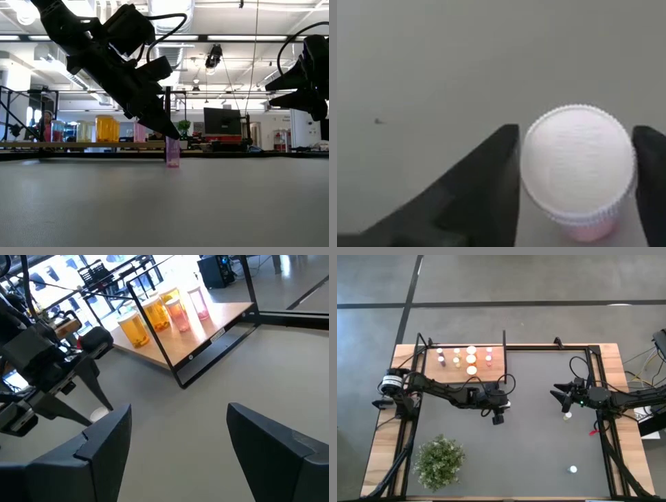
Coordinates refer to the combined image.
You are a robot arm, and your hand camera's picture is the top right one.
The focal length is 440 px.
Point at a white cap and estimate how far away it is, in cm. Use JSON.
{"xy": [573, 164], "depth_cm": 10.0}
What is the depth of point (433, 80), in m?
0.192
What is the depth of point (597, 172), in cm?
9.8
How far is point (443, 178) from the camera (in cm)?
7.6
